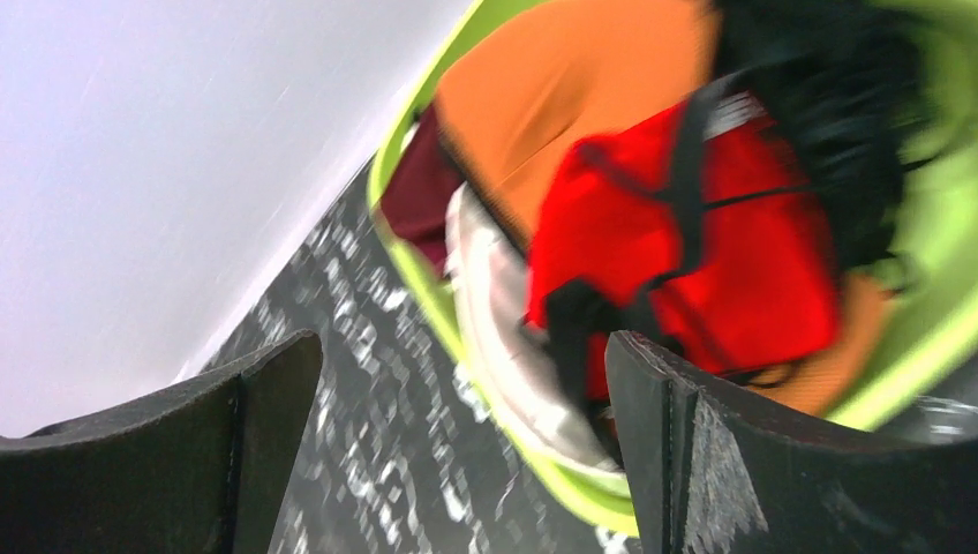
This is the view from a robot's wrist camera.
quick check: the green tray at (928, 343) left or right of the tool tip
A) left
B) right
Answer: B
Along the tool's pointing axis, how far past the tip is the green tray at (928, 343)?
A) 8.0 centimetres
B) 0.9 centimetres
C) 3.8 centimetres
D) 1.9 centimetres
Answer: B
